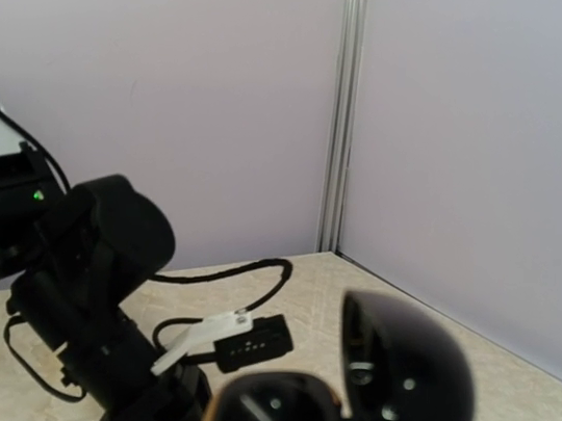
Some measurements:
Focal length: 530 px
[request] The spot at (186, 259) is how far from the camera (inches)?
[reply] The camera is 37.1 inches from the spot at (186, 259).
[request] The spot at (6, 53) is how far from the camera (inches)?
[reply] The camera is 27.1 inches from the spot at (6, 53).
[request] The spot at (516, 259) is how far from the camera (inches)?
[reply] The camera is 28.7 inches from the spot at (516, 259).
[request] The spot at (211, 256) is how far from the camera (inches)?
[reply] The camera is 38.2 inches from the spot at (211, 256).
